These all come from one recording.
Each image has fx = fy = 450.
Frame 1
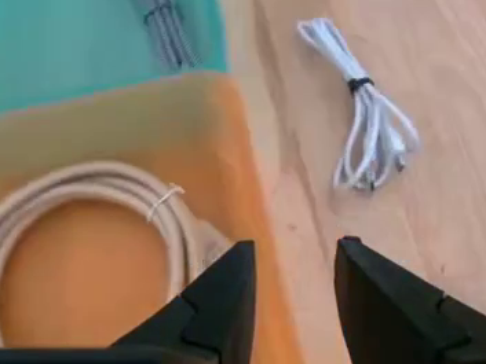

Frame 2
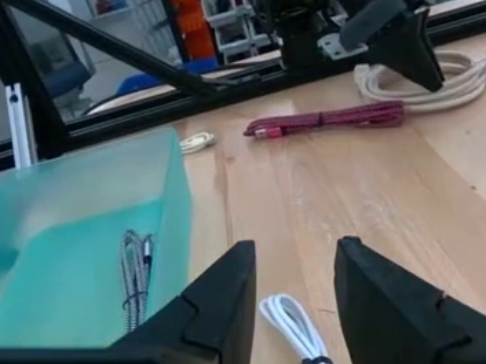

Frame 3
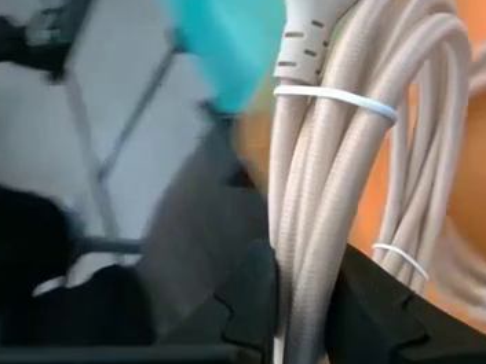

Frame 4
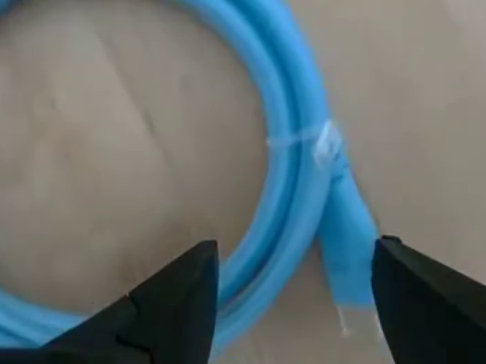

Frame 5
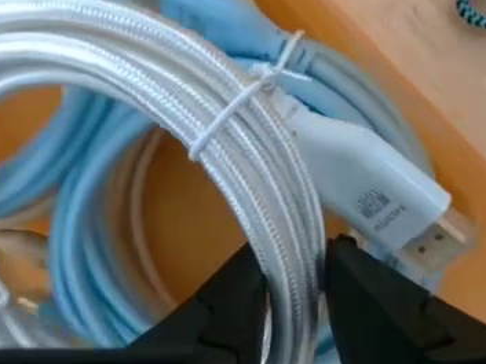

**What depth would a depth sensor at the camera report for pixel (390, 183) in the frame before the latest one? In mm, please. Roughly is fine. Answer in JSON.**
{"answer_mm": 123}

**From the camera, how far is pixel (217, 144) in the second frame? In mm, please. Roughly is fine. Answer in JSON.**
{"answer_mm": 508}

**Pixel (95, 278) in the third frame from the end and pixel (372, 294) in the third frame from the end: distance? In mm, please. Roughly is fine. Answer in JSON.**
{"answer_mm": 754}

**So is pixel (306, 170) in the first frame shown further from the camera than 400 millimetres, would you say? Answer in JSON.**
{"answer": false}

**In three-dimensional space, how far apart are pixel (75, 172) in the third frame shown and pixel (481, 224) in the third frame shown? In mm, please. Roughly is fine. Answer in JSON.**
{"answer_mm": 2560}

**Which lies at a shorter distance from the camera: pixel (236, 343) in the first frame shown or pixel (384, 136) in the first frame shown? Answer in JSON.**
{"answer": "pixel (236, 343) in the first frame shown"}

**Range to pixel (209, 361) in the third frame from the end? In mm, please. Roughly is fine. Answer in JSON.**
{"answer_mm": 34}

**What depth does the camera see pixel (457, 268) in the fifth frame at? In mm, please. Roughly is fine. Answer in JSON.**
{"answer_mm": 152}

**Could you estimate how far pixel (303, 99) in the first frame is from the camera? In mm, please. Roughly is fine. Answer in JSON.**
{"answer_mm": 272}

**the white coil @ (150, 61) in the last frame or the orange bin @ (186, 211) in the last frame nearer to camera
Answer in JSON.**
{"answer": "white coil"}

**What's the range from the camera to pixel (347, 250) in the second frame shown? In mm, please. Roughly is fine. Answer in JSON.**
{"answer_mm": 96}

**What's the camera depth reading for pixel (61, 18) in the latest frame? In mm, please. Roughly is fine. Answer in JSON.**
{"answer_mm": 91}

